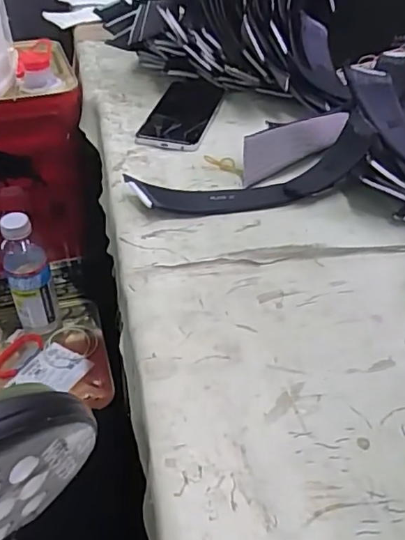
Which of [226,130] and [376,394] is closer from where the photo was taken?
[376,394]

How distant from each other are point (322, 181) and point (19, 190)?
461mm

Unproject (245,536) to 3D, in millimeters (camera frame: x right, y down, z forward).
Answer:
(22, 140, 277)

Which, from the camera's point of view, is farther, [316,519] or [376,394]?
[376,394]

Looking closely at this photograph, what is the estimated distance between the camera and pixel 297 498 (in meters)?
0.295

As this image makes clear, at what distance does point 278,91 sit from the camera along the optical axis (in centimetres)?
69.7

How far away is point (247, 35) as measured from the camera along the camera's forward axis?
0.629m

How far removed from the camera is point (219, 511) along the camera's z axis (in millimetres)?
288

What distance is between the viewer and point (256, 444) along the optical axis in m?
0.322

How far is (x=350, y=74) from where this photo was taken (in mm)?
557

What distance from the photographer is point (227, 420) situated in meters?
0.334

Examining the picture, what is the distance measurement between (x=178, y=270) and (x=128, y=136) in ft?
0.837

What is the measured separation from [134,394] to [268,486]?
0.441 feet

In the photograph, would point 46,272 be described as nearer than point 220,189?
No

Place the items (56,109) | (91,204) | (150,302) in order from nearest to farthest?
1. (150,302)
2. (56,109)
3. (91,204)

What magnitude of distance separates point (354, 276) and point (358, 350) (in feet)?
0.269

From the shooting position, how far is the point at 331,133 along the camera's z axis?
59.5 cm

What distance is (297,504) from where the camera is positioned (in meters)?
0.293

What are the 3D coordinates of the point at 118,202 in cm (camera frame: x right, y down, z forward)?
(-8.2, -6.5, 52.8)

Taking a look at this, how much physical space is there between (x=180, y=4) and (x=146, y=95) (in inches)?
7.58

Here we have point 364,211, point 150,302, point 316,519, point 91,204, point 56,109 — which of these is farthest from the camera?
point 91,204

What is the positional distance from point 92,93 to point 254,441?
55.4cm

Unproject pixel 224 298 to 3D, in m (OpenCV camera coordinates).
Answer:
(0.017, 0.023, 0.421)
